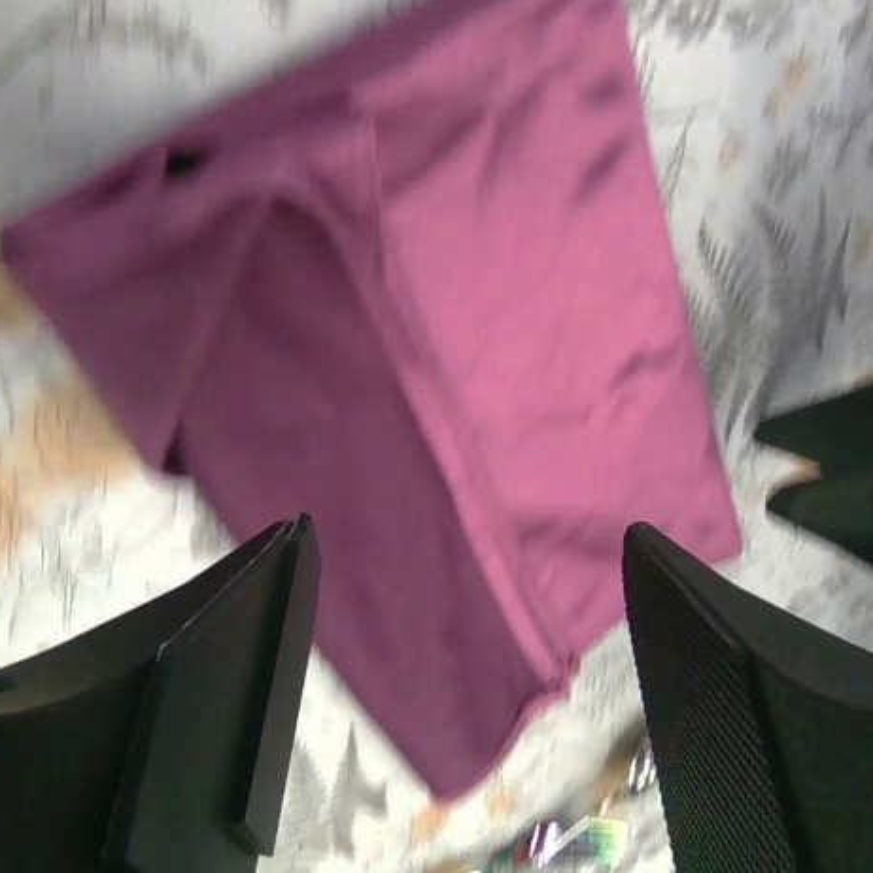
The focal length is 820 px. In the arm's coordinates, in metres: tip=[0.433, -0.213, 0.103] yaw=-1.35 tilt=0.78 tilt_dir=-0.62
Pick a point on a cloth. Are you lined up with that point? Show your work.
Cloth: at (352, 288)
Spot straight below the gripper: (273, 399)
Offset right in the image ~ 0.021 m
Offset up in the image ~ 0.028 m
Image right, in the arm's axes = (cos(yaw), sin(yaw)) = (cos(-1.35), sin(-1.35)) = (0.219, -0.976)
Image up, in the arm's axes = (-sin(yaw), cos(yaw)) = (0.976, 0.219)
Move = offset right * image right + offset up * image up = 0.021 * (0.219, -0.976) + 0.028 * (0.976, 0.219) = (0.032, -0.014) m
New position = tip + move = (0.433, -0.213) + (0.032, -0.014) = (0.465, -0.227) m
Length of the move = sqrt(0.032**2 + (-0.014)**2) = 0.035 m
Lined up (within 0.02 m)? 0.035 >= 0.02, so no
